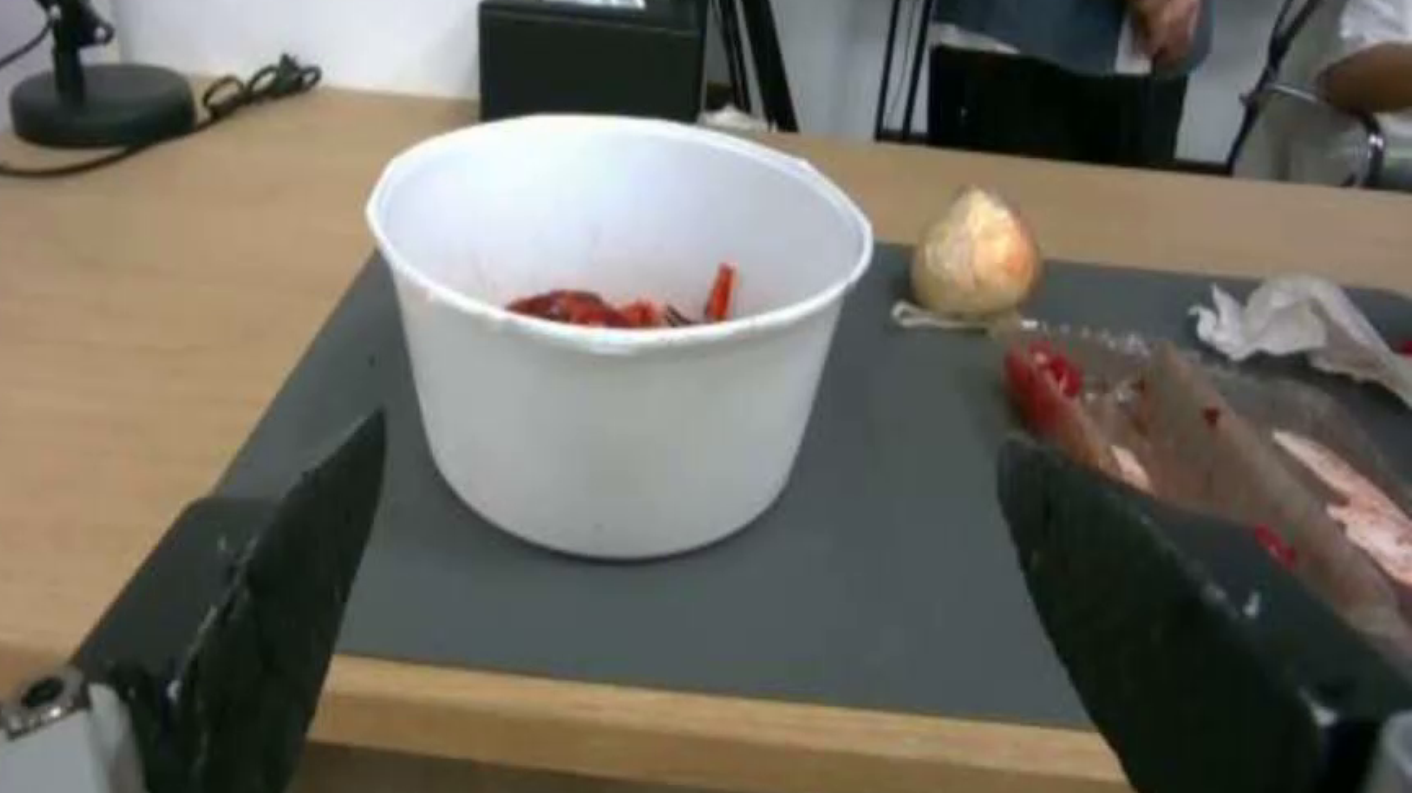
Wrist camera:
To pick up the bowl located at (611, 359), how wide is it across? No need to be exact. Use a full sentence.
For the bowl located at (611, 359), the width is 19 cm.

